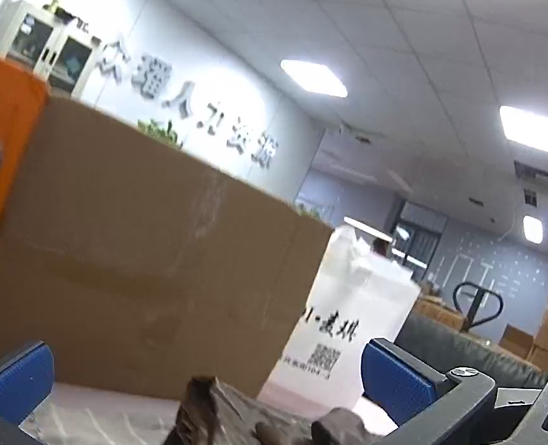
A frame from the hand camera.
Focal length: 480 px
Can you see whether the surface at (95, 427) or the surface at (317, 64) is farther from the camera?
The surface at (317, 64)
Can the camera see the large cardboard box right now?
Yes
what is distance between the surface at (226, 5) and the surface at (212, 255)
3.84 m
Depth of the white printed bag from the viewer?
0.75 m
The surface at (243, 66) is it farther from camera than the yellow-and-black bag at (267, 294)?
I can't tell, because I don't see any yellow-and-black bag.
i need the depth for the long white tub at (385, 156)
There isn't a long white tub in this view.
